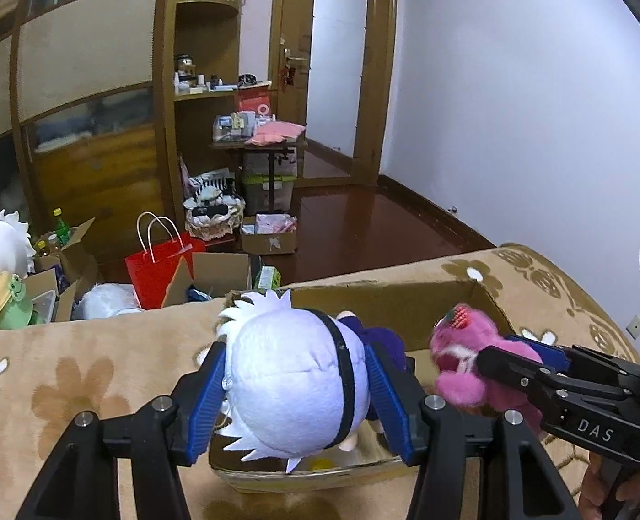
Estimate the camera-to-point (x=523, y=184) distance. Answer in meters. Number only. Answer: 1.155
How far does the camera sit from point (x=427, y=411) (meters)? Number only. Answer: 0.068
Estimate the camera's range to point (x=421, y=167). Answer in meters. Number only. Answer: 1.844
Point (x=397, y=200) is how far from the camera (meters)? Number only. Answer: 2.068
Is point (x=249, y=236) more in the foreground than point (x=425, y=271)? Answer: nope
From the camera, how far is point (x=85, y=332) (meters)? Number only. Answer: 0.271
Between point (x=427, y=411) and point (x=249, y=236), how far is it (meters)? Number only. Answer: 1.138
